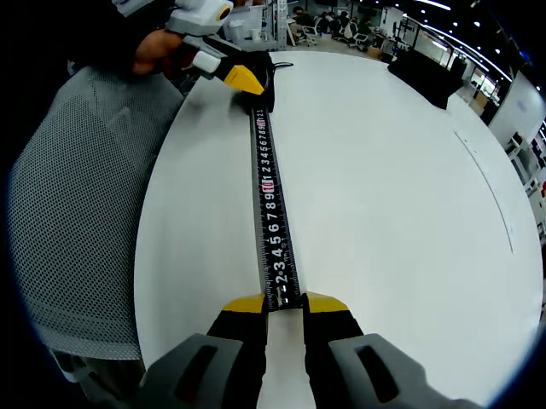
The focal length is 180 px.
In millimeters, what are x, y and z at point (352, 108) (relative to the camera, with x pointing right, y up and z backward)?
(116, 159, -237)

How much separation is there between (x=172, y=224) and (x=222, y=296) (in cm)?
8.5

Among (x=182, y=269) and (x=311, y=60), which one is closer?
(x=182, y=269)

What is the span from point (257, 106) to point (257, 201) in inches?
5.77

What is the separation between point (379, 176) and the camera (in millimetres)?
174

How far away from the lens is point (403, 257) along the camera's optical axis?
0.13 m

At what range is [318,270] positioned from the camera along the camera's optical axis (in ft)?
0.44

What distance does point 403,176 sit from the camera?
174mm

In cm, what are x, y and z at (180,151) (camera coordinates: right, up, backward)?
(-12.9, 7.5, -20.2)

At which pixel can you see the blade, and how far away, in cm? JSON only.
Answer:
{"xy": [271, 196], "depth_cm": 15.3}

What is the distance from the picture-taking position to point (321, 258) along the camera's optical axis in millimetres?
138

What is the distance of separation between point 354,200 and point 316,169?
5.0 centimetres

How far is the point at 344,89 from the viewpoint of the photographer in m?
0.27

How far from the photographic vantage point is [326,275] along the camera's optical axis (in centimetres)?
13.1

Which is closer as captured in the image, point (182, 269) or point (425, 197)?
point (182, 269)

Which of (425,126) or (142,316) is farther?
(425,126)

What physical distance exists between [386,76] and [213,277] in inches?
23.90

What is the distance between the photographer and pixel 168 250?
0.466ft
